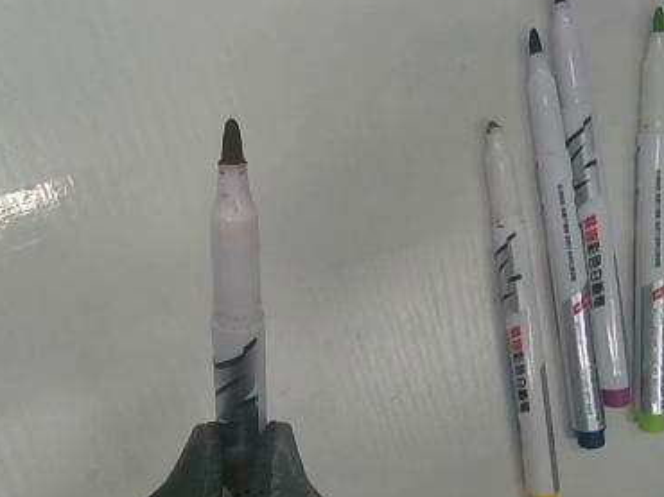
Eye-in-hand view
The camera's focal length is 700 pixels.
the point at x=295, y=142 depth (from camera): 20.5 centimeters
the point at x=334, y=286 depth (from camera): 21.3 centimeters
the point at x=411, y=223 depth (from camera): 21.6 centimeters
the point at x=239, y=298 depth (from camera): 12.2 centimeters
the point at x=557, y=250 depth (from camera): 22.2 centimeters
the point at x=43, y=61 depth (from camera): 18.7 centimeters
